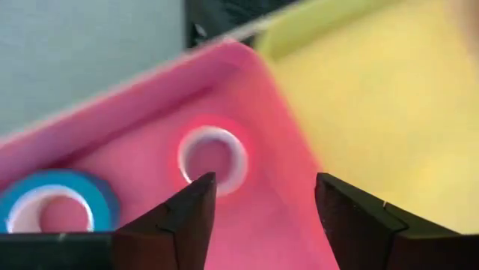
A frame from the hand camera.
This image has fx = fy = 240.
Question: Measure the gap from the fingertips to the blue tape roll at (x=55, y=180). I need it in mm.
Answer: 117 mm

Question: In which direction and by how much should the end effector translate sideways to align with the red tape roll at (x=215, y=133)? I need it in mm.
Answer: left by 28 mm

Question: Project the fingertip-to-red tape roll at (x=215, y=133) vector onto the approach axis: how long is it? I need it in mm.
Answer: 56 mm

